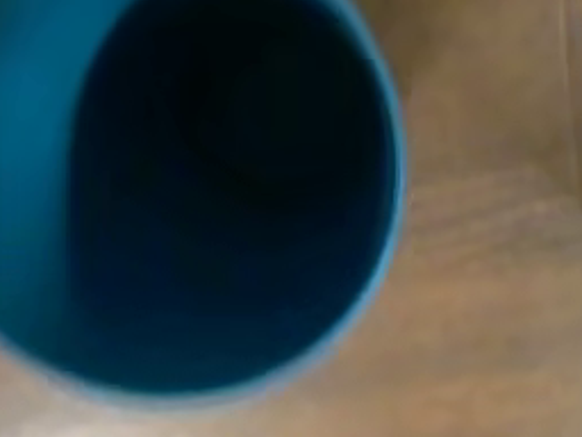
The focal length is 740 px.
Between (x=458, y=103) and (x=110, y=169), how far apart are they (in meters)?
0.138

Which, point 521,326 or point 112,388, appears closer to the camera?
point 112,388

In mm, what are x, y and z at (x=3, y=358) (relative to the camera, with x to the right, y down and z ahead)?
(-122, 61, 340)

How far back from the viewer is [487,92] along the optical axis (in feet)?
0.936

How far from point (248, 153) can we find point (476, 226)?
96 millimetres

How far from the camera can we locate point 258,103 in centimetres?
29.2

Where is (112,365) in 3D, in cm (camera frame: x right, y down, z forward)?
(-3.5, 3.0, 15.5)

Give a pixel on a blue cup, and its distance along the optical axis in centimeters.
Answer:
[144,171], 24.2 centimeters

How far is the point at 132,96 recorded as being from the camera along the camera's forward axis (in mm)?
243

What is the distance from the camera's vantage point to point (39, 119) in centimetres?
18.6

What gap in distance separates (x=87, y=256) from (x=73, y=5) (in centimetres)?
5.8

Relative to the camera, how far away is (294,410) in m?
0.327

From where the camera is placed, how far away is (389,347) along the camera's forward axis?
1.029 ft

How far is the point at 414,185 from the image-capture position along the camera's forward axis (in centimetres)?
29.7

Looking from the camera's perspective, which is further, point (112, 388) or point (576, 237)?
point (576, 237)

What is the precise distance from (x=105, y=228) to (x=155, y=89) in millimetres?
75

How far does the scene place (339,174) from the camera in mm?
286

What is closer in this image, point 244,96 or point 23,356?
point 23,356
